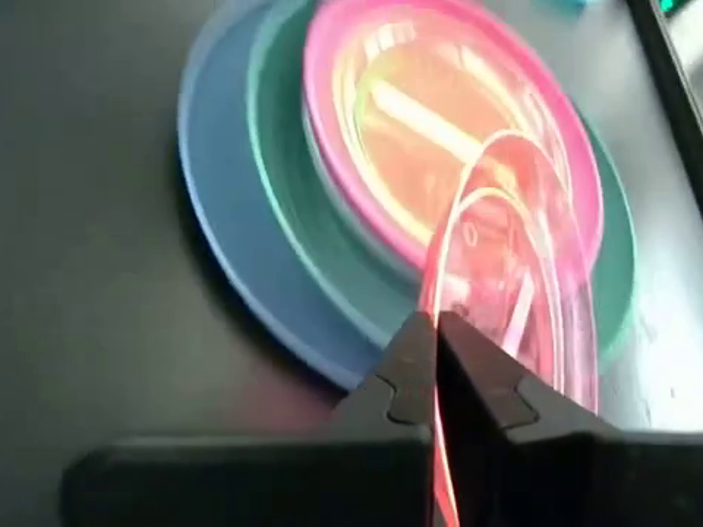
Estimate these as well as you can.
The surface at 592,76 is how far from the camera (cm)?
44.7 cm
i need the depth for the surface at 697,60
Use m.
2.996 m
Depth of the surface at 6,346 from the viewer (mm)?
181 mm
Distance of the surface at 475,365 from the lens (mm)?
77 mm
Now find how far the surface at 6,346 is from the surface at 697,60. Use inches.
157.1 in
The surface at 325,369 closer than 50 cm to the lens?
yep
